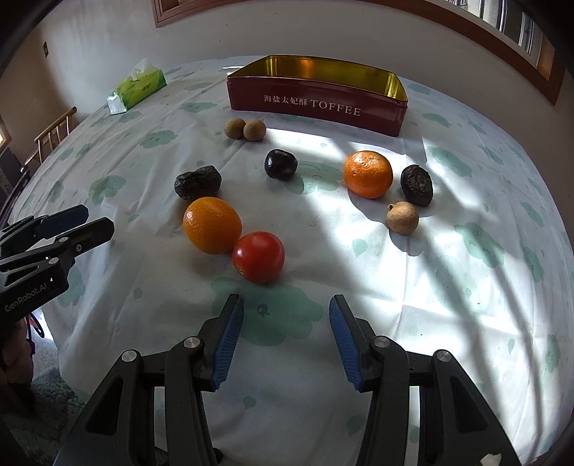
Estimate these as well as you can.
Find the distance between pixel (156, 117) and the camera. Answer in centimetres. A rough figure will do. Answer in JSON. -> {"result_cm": 28}
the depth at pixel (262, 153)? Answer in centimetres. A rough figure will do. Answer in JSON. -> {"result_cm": 21}
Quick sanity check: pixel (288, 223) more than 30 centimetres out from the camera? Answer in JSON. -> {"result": false}
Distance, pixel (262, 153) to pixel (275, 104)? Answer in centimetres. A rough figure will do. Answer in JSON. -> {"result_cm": 10}
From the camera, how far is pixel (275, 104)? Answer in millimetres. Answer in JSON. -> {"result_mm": 242}
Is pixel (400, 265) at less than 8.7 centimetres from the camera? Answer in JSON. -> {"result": false}
